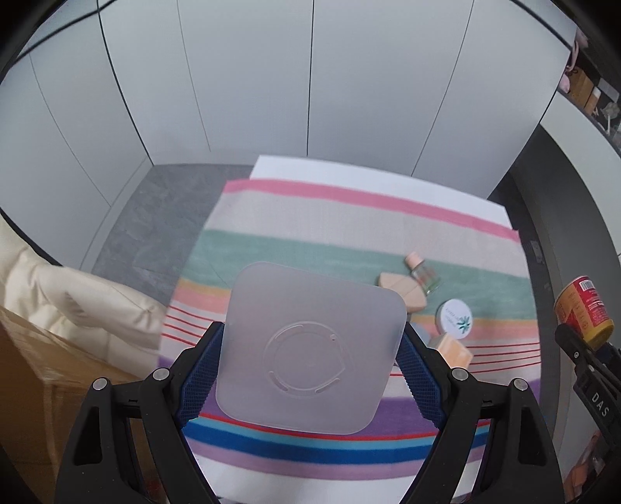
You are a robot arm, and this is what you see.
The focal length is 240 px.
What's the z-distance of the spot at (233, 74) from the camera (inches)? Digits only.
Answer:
25.0
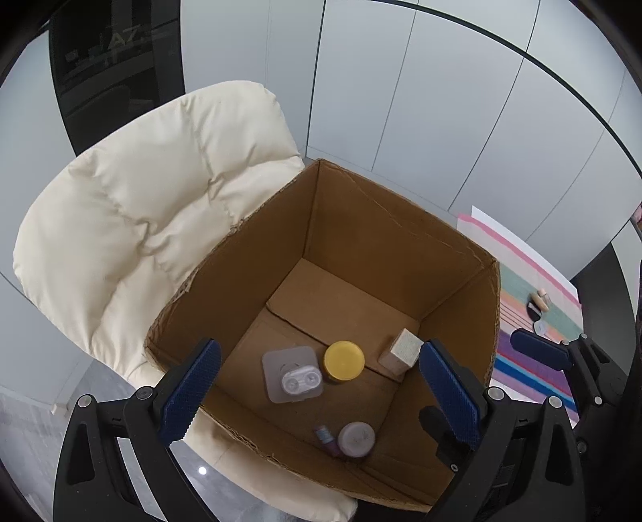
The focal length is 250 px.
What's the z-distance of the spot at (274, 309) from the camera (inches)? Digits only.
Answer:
15.7
